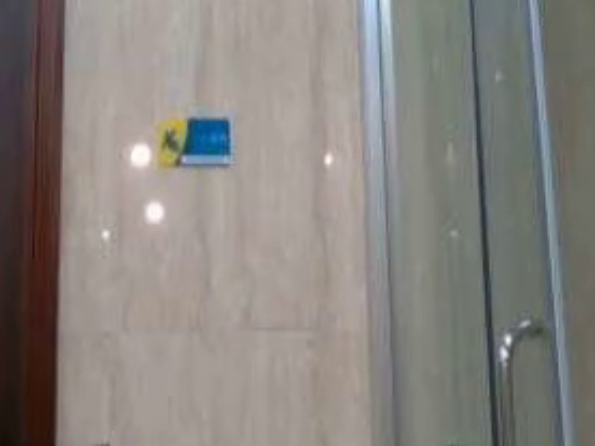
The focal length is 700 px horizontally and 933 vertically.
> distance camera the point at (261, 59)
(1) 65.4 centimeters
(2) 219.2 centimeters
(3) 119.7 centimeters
(3) 119.7 centimeters
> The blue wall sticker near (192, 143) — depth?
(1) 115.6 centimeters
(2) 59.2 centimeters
(1) 115.6 centimeters
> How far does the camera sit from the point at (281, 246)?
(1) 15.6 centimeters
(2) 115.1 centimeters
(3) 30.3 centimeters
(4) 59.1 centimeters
(2) 115.1 centimeters
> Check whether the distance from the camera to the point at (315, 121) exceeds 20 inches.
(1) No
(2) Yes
(2) Yes
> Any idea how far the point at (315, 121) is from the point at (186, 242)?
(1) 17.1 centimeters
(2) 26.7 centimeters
(2) 26.7 centimeters
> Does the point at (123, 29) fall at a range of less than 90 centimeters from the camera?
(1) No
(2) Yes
(1) No
